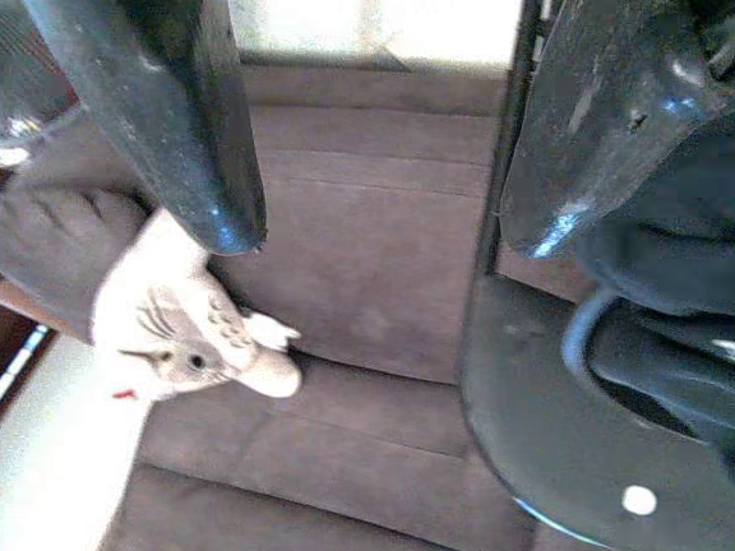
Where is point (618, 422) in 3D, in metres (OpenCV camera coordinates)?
(0.117, 0.069, 0.235)

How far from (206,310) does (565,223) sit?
1.702 ft

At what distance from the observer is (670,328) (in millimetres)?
167

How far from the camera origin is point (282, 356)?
2.280 feet

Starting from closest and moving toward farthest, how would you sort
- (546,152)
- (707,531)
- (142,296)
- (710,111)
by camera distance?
(710,111) → (546,152) → (707,531) → (142,296)

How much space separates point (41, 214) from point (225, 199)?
1.602 ft

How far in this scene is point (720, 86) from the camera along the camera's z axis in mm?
56

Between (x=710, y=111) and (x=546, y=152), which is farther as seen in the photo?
(x=546, y=152)

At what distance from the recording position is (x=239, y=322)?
0.620 meters

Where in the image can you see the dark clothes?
(690, 305)

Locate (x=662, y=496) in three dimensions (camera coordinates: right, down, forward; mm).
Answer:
(133, 100, 226)

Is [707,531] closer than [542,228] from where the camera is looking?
No

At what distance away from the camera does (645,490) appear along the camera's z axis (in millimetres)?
229

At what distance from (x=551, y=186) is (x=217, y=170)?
0.160 feet

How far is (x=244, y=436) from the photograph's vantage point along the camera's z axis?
72.1cm

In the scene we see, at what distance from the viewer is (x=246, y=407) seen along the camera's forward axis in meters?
0.724

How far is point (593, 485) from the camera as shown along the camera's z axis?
0.772 feet

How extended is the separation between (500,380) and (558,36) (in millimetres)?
196
